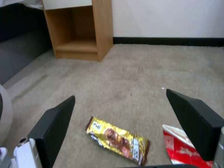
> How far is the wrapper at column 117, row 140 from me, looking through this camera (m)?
0.350 m
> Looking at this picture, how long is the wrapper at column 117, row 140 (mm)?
202 mm
